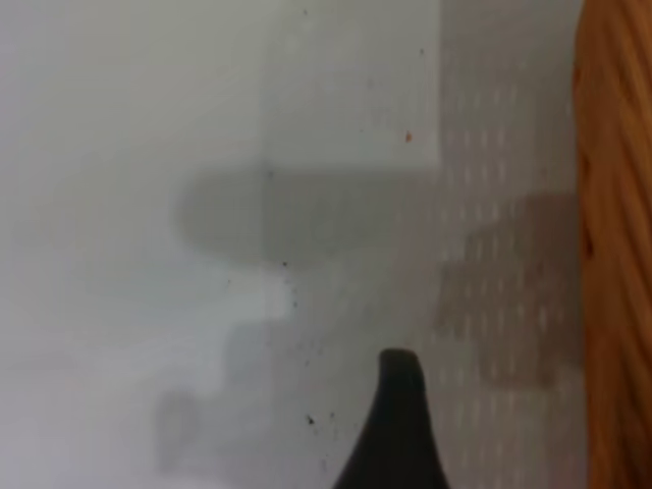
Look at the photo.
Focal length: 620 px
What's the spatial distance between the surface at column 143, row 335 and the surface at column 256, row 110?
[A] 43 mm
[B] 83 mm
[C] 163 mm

B

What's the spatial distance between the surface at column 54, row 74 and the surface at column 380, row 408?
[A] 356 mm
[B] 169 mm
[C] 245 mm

B

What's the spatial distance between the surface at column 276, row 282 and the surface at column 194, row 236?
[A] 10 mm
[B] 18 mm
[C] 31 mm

C

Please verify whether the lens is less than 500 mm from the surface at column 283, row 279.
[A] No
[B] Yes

B

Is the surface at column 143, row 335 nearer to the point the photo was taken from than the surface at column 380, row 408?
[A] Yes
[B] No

B

